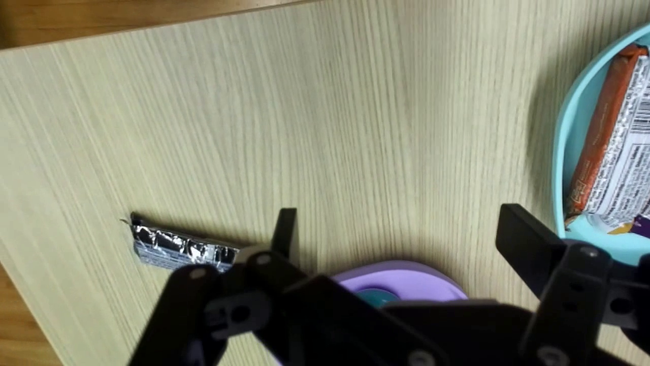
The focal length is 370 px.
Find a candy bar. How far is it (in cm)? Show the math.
Position in the image: (177, 249)
Edges: (169, 269), (181, 232)
Apparent span = √((181 − 169)² + (269 − 232)²) = 39 px
True span ≈ 3.5 cm
Distance from the camera = focal length × true span ÷ apparent span = 370 × 3.5 ÷ 39 = 33.2 cm
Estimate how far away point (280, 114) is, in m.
0.27
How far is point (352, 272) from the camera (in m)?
0.30
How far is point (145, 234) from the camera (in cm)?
31.4
